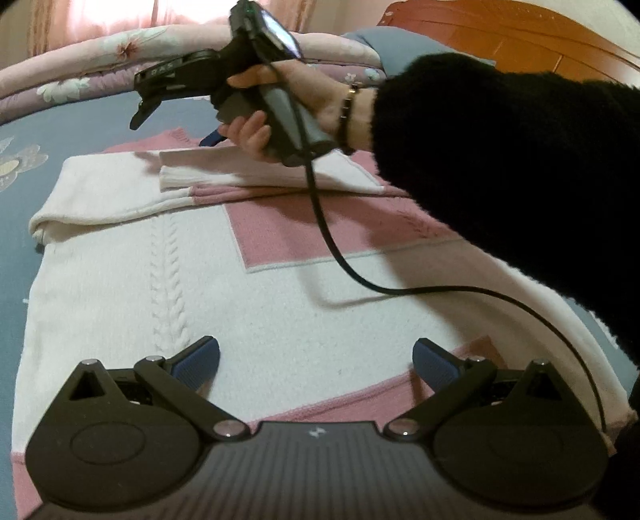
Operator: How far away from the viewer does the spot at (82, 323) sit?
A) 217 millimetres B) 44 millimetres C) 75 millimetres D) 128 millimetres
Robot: D
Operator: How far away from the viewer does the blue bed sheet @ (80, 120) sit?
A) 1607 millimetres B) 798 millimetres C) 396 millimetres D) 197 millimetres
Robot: C
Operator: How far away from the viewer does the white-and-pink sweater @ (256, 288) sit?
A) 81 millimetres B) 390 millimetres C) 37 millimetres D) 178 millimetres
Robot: D
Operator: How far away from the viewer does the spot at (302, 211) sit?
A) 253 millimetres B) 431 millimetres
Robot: A
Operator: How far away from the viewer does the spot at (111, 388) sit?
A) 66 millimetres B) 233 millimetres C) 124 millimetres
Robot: A
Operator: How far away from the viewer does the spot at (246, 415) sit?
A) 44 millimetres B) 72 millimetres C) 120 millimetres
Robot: C
